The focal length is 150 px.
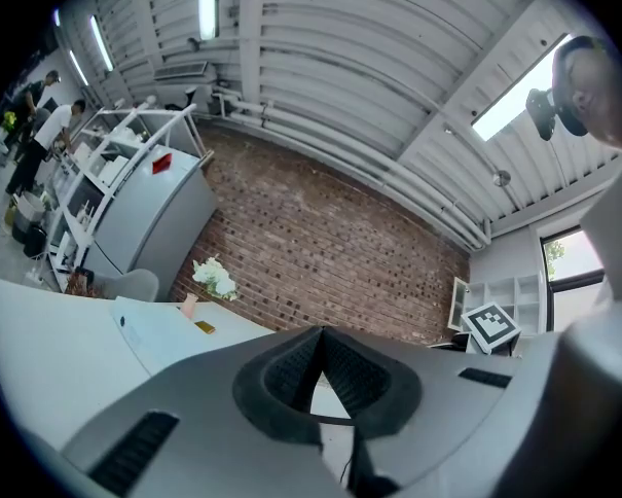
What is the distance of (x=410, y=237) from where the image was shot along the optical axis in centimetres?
175.3

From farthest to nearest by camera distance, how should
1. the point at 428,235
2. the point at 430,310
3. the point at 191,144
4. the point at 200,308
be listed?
the point at 428,235 > the point at 430,310 > the point at 191,144 > the point at 200,308

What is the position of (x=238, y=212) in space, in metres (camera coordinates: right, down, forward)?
(-0.724, -0.361, 1.457)

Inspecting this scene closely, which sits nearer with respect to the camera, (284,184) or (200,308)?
(200,308)

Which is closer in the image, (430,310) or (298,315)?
(298,315)

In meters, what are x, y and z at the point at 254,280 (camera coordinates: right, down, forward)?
(-0.499, 0.275, 1.324)

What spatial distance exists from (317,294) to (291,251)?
46.4 cm

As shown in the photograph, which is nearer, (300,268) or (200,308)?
(200,308)

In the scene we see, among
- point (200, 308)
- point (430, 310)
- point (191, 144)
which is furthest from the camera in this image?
point (430, 310)

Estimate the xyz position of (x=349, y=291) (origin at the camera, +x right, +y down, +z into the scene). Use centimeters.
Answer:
(36.3, 41.2, 143.7)

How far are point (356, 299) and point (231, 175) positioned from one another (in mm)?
1864

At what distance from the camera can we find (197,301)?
1179 mm

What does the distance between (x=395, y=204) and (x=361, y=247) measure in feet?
2.808

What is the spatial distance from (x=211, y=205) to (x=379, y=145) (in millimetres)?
2001

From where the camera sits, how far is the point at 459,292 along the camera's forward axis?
155.1cm

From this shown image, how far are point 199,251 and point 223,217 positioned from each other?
0.393m

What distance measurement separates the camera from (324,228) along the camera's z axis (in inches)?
61.61

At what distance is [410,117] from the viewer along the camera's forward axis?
3.786 ft

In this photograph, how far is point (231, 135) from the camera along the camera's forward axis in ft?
5.626

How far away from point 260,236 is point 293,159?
1040 millimetres

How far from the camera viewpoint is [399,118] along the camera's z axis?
1228 millimetres

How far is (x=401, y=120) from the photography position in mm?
1237

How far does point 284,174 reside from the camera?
166.4cm
